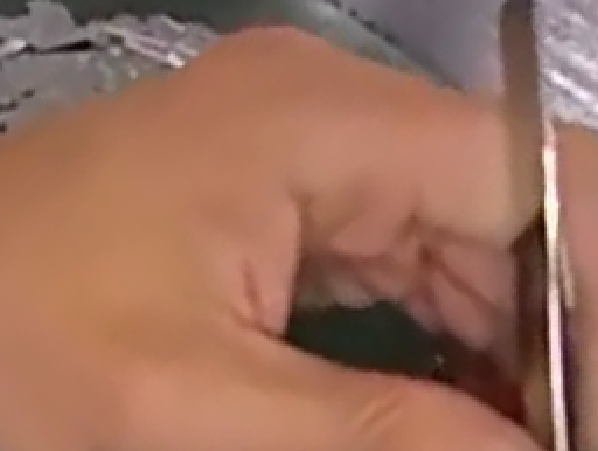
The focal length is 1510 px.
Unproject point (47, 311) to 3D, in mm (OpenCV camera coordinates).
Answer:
(-36, 12, 216)

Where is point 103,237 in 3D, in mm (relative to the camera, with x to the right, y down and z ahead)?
(-28, 2, 213)

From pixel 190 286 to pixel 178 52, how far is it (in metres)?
0.308

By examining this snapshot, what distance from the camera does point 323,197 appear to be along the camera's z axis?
0.685 ft

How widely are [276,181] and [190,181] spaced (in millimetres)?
13

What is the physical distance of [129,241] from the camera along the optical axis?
0.212m

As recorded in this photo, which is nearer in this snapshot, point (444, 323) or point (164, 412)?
point (164, 412)

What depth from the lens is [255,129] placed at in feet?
0.688

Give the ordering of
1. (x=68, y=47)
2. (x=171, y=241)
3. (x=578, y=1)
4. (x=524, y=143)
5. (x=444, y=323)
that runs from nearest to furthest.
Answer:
(x=524, y=143), (x=171, y=241), (x=444, y=323), (x=68, y=47), (x=578, y=1)

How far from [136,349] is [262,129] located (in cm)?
3.5

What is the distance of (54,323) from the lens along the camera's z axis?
0.707 ft

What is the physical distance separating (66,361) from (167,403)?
17mm

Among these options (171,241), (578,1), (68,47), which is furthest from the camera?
(578,1)

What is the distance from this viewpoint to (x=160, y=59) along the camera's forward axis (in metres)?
0.511

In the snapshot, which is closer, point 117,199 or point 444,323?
point 117,199

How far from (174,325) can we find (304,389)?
2.1cm

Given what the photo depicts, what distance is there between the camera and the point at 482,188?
0.199 metres

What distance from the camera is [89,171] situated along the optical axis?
21.4 centimetres

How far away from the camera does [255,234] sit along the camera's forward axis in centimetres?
21.3

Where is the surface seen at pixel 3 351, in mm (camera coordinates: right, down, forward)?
(-43, 18, 219)

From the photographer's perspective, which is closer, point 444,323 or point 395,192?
point 395,192

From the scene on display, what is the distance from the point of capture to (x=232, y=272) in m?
0.215

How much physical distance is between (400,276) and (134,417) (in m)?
0.048
